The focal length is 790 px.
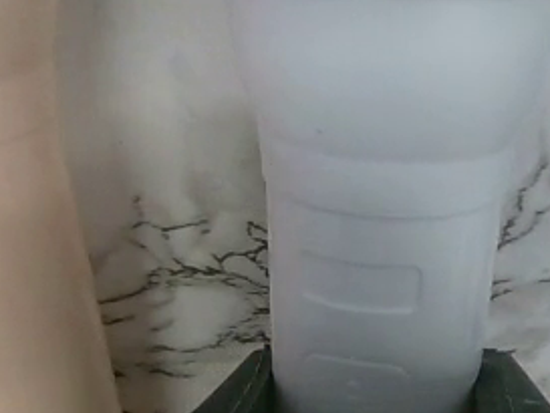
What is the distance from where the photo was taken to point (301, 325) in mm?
112

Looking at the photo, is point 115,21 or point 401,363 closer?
point 401,363

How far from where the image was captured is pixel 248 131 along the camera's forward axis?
0.14 meters

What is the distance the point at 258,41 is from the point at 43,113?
40mm

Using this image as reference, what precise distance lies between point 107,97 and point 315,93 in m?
0.06

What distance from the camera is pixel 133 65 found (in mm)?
140

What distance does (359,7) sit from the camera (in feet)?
0.28

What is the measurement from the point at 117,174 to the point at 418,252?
0.212 feet

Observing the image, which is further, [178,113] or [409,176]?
[178,113]

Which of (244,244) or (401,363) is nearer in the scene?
(401,363)

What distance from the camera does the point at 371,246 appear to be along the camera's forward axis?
102 millimetres

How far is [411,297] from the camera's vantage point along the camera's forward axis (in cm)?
10.5

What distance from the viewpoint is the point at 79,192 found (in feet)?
0.49

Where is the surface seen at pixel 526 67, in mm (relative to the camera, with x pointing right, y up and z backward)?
(30, 17, -93)

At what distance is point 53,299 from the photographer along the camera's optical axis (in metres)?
0.12

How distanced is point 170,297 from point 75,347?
2.7cm

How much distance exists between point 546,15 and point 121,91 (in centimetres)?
7.6

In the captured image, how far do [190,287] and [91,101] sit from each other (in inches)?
1.49

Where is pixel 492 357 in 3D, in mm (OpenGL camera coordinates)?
(37, -25, -129)

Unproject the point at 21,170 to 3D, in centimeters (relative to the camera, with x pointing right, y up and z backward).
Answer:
(-3.4, 0.5, -11.7)

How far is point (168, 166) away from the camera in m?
0.15
